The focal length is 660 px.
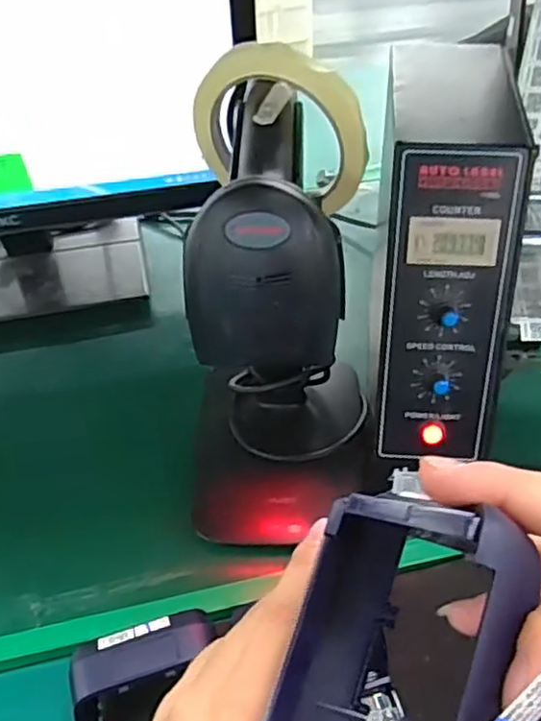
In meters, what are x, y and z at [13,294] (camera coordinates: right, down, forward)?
(-0.241, -0.059, 0.658)

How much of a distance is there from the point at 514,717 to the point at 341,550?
73mm

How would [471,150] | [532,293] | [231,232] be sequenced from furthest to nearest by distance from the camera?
[532,293] > [471,150] > [231,232]

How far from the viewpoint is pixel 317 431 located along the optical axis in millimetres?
476

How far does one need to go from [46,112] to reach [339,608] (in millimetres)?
501

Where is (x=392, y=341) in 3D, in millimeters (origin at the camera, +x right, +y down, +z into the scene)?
(71, -10, 387)

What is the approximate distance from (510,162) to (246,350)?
0.562 ft

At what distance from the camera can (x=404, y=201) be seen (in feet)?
1.187

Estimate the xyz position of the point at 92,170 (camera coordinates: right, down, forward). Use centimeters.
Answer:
(-14.6, -15.4, 58.8)

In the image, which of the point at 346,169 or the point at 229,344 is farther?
the point at 346,169

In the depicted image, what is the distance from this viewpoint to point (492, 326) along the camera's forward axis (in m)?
0.379

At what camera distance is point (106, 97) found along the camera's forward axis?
566 mm

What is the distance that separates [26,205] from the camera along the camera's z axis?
58.6cm

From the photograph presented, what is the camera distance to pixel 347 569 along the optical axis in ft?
0.598

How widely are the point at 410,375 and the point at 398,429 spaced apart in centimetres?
3.5

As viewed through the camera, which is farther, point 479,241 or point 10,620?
point 10,620

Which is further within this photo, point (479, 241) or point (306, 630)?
point (479, 241)

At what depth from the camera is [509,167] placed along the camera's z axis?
0.351 m

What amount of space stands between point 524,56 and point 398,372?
202 millimetres

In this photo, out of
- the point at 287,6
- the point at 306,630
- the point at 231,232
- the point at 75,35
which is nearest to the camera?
the point at 306,630

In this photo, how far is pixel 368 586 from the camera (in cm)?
18.2

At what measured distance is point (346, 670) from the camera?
175 millimetres

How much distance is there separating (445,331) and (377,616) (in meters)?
0.231
